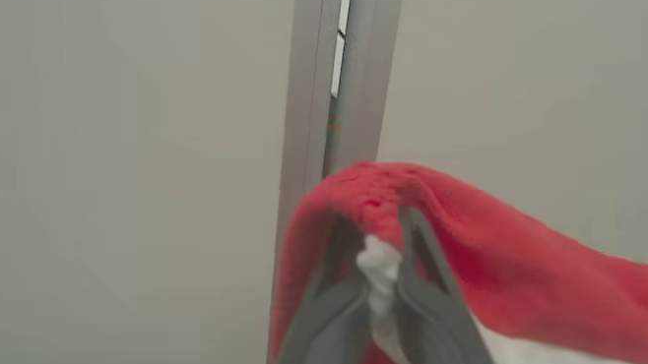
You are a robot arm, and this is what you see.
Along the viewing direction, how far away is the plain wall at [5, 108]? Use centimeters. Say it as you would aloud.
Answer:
twenty-six centimetres
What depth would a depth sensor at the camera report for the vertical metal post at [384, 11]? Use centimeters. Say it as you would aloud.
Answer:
twenty-nine centimetres
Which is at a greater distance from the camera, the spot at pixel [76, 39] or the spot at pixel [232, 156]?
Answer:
the spot at pixel [232, 156]
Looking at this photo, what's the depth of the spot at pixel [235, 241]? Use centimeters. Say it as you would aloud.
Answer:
thirty-two centimetres
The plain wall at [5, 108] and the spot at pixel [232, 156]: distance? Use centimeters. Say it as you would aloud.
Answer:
eleven centimetres
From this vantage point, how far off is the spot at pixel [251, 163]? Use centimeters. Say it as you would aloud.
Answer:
thirty centimetres
